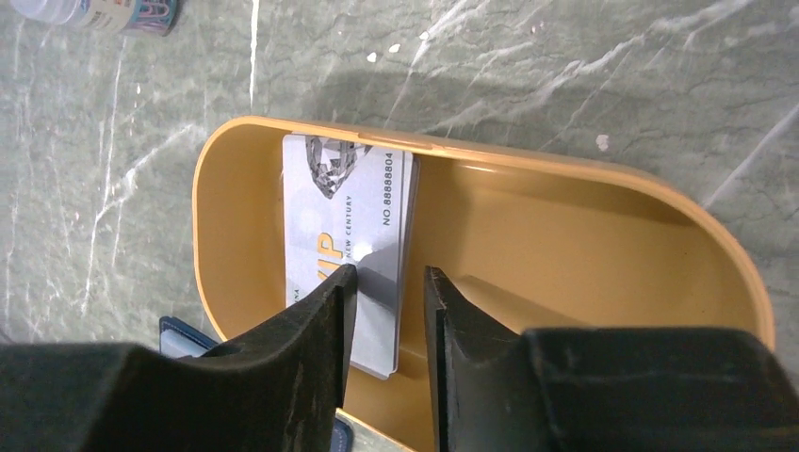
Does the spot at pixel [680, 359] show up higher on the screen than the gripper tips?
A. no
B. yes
A.
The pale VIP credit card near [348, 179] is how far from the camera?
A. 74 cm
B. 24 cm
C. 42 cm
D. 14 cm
D.
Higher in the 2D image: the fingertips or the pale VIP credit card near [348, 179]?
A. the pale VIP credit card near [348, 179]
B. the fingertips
A.
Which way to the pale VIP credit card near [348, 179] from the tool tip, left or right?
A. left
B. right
A.
